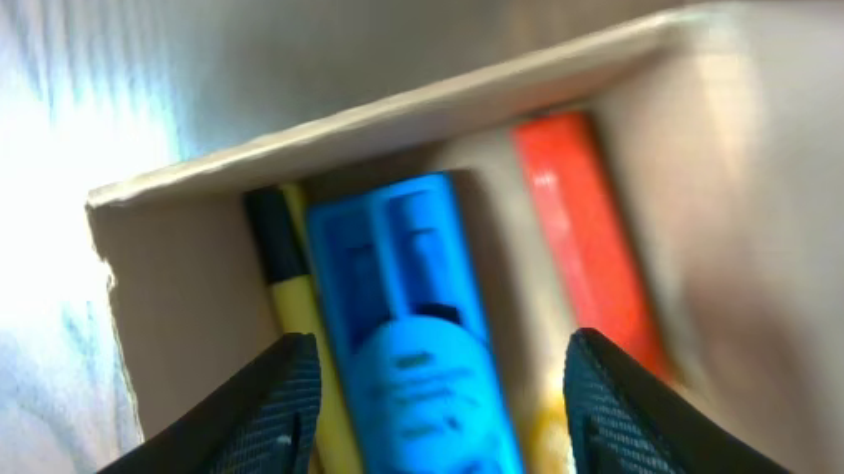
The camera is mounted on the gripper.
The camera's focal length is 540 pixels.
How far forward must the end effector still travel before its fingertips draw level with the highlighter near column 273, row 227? 9.2 cm
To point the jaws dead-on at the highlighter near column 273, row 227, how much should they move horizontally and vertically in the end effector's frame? left: 5.8 cm / down: 2.5 cm
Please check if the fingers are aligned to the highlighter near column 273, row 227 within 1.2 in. no
